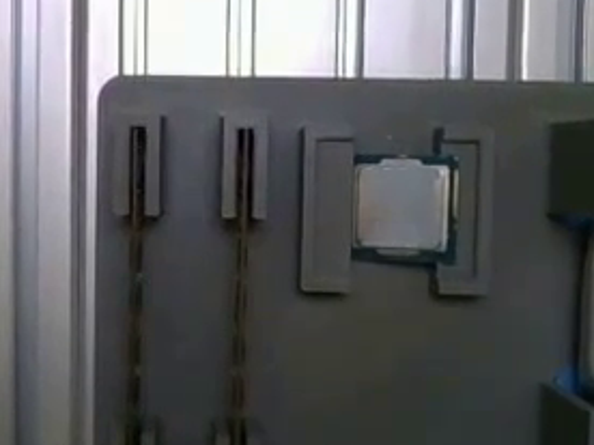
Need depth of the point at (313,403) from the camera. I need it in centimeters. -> 31.2
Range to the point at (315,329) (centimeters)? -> 31.0
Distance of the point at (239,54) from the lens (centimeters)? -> 30.8
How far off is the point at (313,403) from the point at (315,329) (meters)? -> 0.027
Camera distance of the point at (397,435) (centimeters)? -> 31.6
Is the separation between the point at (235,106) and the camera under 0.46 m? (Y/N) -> Y
